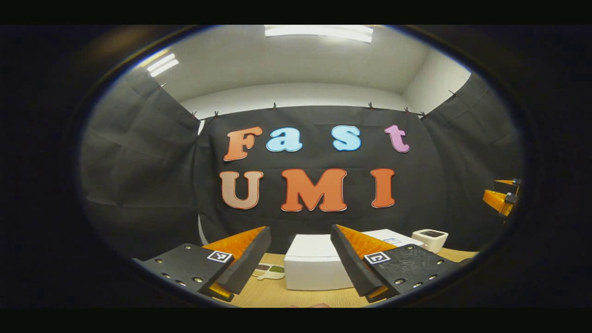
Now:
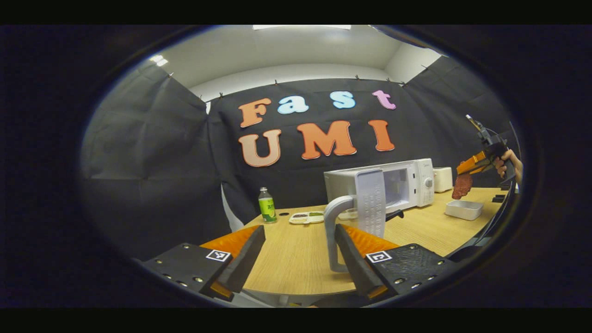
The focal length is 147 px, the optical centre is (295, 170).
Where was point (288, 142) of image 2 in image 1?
[269, 188]
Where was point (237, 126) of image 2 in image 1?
[221, 157]
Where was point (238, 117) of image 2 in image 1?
[224, 147]
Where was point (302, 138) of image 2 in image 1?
[285, 187]
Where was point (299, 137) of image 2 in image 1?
[283, 185]
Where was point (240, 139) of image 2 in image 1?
[221, 175]
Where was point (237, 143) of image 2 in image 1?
[218, 177]
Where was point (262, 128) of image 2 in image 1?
[245, 166]
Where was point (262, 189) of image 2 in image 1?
hidden
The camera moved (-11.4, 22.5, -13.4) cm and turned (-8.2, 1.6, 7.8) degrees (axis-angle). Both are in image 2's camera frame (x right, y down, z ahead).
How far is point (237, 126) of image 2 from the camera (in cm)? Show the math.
Same point in image 1: (221, 157)
Lens distortion: too large to triangulate
Depth by eye ≈ 108.4 cm
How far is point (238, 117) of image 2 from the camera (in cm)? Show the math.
Same point in image 1: (224, 147)
Lens distortion: too large to triangulate
Depth by eye ≈ 108.5 cm
